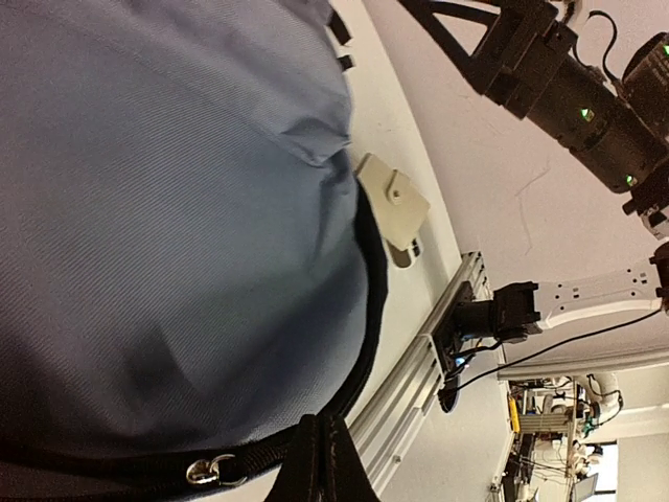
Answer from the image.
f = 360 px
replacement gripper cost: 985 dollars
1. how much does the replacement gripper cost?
the replacement gripper costs 985 dollars.
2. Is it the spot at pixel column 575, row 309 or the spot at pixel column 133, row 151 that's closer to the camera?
The spot at pixel column 133, row 151
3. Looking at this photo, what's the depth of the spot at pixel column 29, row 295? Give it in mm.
93 millimeters
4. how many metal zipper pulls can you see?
one
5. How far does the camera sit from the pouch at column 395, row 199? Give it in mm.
422 millimeters
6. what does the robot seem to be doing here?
it looks like it's working on the zipper of a blue-grey fabric bag.
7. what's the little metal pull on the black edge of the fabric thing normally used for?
opening and closing a zipper
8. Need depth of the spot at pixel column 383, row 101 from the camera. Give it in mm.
552 millimeters
